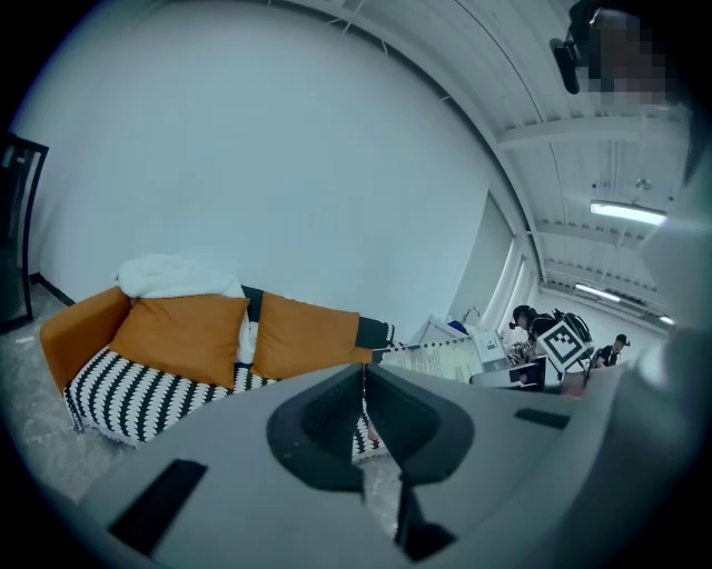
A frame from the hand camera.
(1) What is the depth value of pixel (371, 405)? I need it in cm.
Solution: Depth: 9.7 cm.
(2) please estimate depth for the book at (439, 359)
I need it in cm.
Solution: The camera is 26.8 cm from the book at (439, 359).
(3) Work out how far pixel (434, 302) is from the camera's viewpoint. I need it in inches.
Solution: Pixel (434, 302) sits about 57.3 in away.
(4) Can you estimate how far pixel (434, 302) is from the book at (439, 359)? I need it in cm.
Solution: I'd say 131.0 cm.
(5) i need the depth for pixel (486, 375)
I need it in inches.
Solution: I'd say 8.0 in.
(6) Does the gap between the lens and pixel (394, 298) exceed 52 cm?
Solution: Yes
